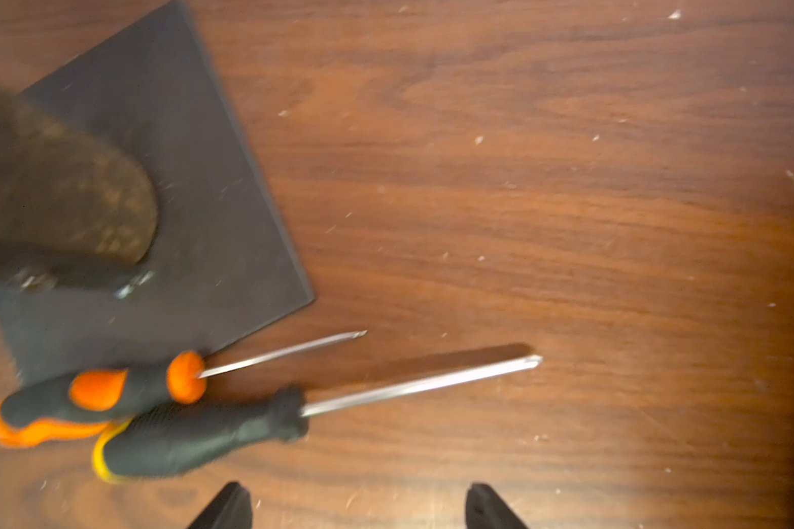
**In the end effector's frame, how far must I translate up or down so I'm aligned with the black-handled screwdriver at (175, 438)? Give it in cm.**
2.2 cm down

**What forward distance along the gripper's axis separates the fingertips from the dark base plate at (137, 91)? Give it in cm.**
12.0 cm

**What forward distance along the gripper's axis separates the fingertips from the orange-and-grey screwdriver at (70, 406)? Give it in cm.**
4.0 cm

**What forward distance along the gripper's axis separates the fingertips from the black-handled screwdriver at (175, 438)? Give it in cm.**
3.5 cm

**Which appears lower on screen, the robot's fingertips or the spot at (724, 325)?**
the robot's fingertips

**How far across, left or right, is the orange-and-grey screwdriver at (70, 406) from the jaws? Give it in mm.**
113 mm to the left

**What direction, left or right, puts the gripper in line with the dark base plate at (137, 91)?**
left

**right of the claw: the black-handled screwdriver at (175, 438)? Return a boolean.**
false

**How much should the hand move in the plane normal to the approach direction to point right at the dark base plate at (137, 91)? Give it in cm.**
10.0 cm to the left, 9.5 cm up

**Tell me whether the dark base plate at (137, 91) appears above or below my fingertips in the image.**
above

